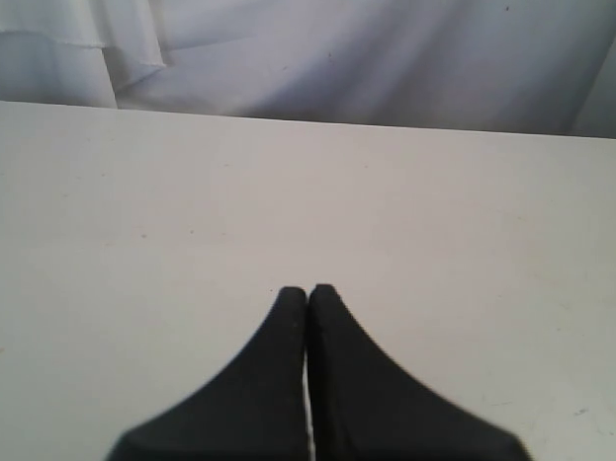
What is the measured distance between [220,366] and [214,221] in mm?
170

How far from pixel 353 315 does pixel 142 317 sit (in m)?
0.157

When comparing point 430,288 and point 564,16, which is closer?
point 430,288

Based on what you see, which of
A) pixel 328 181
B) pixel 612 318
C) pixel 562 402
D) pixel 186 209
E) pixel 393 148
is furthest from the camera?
pixel 393 148

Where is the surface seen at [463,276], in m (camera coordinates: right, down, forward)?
(0.131, 0.039, 0.416)

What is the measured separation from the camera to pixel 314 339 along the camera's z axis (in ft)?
0.319

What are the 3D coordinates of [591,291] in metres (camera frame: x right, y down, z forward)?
(0.233, 0.050, 0.409)

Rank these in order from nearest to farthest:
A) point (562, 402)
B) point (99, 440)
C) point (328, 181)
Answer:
point (99, 440)
point (562, 402)
point (328, 181)

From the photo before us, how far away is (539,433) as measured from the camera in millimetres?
303

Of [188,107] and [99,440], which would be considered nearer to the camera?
[99,440]

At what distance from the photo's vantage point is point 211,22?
29.52 inches

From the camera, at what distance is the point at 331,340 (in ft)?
0.295

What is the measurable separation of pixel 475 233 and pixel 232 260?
23.1cm

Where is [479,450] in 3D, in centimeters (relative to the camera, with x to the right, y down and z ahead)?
(1.8, 2.4, 5.4)

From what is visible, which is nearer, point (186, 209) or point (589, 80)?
point (186, 209)

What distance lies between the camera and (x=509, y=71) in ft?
2.638

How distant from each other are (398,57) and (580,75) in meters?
0.303

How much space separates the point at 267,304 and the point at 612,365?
0.248 m

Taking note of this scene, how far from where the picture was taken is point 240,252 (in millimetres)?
429

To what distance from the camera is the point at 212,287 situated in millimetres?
390

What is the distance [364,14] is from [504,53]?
0.794 ft

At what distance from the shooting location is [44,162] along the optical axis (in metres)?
0.543

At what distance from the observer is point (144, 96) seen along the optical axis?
82.6cm
